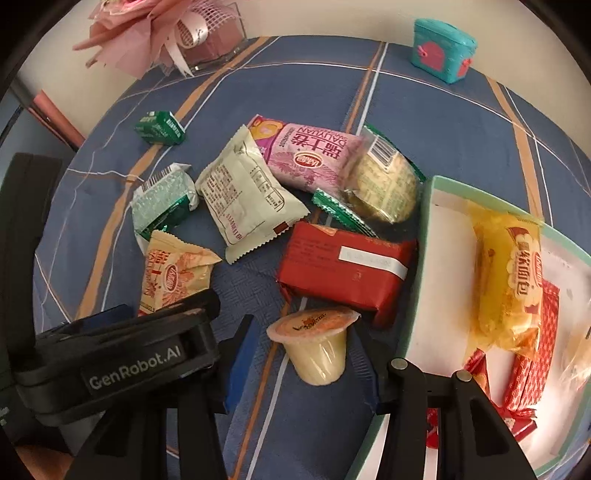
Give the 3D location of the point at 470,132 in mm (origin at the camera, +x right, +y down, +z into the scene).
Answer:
(181, -136, 161)

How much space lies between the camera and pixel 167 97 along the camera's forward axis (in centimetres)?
25.9

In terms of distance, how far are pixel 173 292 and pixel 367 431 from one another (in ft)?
0.506

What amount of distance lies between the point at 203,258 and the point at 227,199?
43 mm

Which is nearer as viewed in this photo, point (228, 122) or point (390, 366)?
point (390, 366)

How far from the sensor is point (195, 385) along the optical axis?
0.209ft

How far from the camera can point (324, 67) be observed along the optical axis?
212 millimetres

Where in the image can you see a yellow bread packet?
(509,280)

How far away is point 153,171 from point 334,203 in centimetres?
20.9

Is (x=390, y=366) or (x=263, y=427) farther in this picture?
(x=263, y=427)

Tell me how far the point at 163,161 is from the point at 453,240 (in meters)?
0.288

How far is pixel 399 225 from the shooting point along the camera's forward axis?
14.2 centimetres

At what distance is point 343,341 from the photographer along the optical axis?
105 mm

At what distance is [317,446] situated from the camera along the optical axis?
4.48 inches

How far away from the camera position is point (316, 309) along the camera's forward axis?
12.8 centimetres

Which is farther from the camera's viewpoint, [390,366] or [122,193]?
[122,193]

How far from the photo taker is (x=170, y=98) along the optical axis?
0.255 metres

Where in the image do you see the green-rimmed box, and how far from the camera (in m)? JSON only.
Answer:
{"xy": [424, 258], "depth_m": 0.110}

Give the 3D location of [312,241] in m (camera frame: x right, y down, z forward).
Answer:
(0.008, -0.011, 0.130)

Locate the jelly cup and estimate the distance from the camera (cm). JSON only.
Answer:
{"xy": [314, 343], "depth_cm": 9.9}

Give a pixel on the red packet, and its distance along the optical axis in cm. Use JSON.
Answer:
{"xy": [343, 266], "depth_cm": 12.3}
